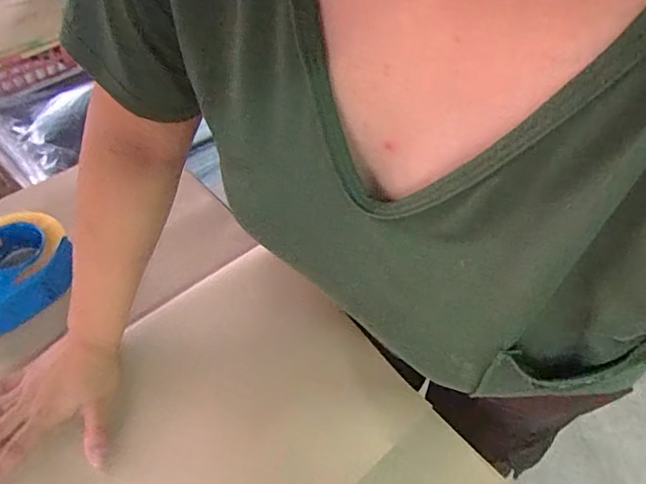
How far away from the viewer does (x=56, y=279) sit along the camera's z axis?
62.3 cm

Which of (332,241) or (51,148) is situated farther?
(51,148)

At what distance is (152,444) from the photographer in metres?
0.490

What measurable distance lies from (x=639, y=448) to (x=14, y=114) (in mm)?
1682

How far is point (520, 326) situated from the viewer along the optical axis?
0.231m

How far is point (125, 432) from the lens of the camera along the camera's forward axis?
0.482m

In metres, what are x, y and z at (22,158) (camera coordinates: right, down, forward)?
(-0.648, -0.180, 1.054)

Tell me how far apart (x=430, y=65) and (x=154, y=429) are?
0.439m

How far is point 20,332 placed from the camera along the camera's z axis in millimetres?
600

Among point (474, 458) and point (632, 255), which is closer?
point (632, 255)

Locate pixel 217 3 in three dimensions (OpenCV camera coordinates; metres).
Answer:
(-0.052, -0.118, 0.246)

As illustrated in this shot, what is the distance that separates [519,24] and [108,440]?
481 mm

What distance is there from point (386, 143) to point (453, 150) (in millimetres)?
35

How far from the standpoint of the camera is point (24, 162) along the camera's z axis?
1049 mm

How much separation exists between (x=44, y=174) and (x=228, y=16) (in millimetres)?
925

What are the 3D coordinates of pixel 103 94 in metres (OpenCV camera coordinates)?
(-0.178, -0.120, 0.401)

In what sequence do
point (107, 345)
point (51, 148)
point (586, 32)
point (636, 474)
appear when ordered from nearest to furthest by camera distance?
point (586, 32), point (107, 345), point (51, 148), point (636, 474)

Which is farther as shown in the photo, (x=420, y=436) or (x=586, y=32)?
(x=420, y=436)

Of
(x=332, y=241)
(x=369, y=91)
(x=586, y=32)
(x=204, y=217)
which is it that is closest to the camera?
(x=586, y=32)

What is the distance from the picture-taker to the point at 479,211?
0.220 metres

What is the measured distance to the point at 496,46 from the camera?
19.3cm

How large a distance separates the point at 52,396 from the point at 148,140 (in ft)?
0.911

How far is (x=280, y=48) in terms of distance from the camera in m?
0.242
